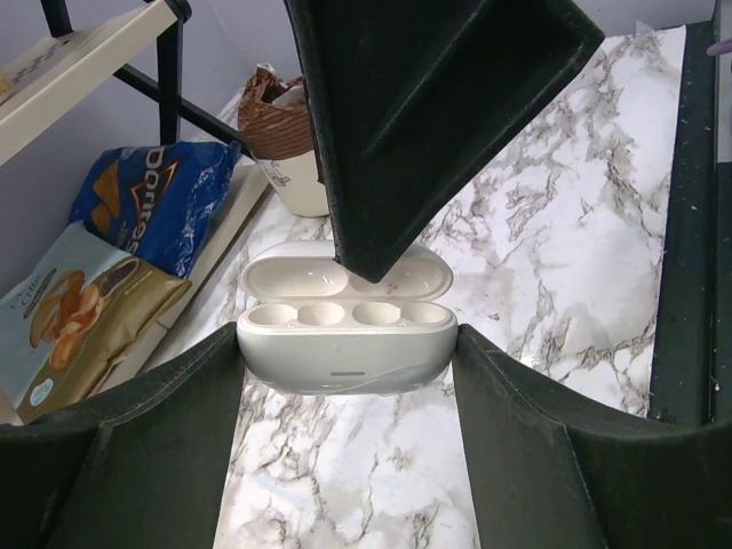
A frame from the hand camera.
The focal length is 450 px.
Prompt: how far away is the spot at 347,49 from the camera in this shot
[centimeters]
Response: About 9.6 cm.

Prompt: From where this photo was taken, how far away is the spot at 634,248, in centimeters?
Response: About 34.7 cm.

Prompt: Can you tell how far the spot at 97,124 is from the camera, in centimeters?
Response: About 64.0 cm.

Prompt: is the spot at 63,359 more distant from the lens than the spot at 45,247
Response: Nope.

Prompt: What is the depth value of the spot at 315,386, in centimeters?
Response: About 13.1 cm.

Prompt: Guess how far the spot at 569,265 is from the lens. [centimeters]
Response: About 35.8 cm.

